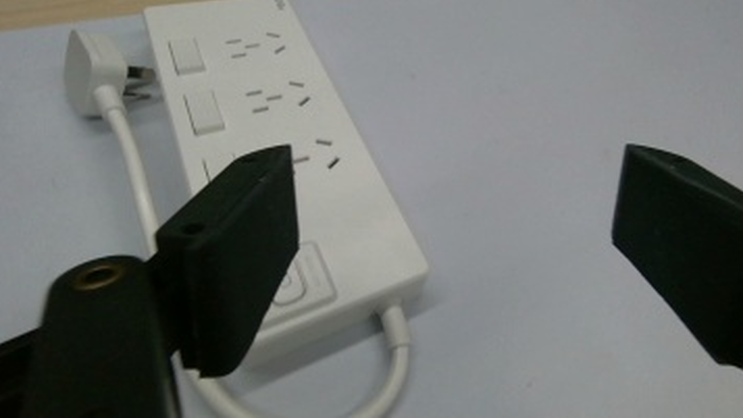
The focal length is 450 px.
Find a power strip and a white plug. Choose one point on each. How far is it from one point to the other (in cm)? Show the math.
Power strip: pixel (250, 96), depth ≈ 24.0 cm
White plug: pixel (96, 69), depth ≈ 21.9 cm
Offset in the image plane ≈ 6.8 cm
Depth offset = 24.0 - 21.9 = 2.1 cm
Straight-line distance = √(offset in the image plane² + depth offset²) = √(6.8² + 2.1²) = 7.1 cm
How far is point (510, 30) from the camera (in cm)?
37.0
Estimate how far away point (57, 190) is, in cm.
21.3
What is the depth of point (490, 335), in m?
0.213
